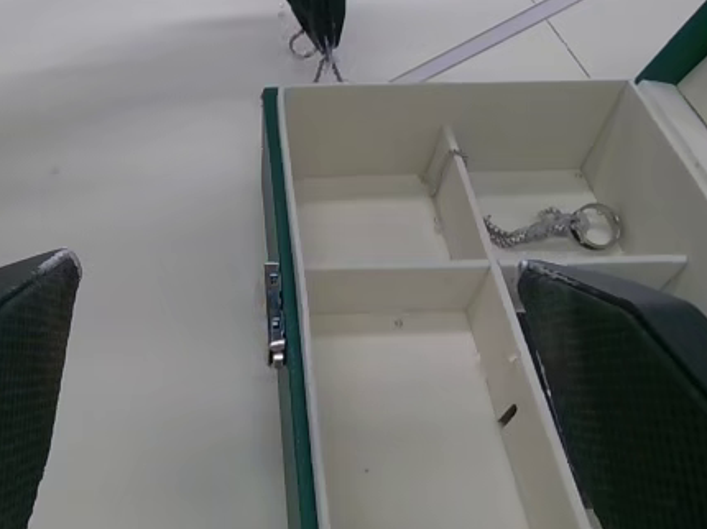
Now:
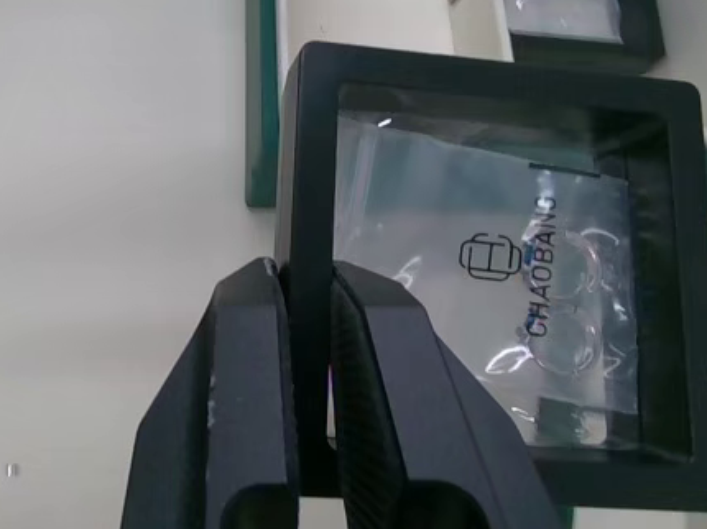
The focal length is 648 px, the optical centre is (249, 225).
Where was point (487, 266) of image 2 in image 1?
out of view
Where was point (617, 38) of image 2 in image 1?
hidden
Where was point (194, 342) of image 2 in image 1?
on the gripper
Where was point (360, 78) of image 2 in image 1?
out of view
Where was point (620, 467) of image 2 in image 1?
on the gripper
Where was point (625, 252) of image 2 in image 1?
out of view
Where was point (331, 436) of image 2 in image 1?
out of view
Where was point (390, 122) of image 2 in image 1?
out of view
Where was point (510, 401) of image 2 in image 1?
out of view
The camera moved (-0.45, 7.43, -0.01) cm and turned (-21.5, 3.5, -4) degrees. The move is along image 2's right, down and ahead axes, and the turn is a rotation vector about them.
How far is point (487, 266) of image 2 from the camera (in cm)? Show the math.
Match in image 1: out of view, so can't triangulate
Depth by eye ≈ 11.0 cm
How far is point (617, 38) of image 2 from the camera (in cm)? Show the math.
Match in image 1: hidden, so can't triangulate
Depth by eye ≈ 24.7 cm
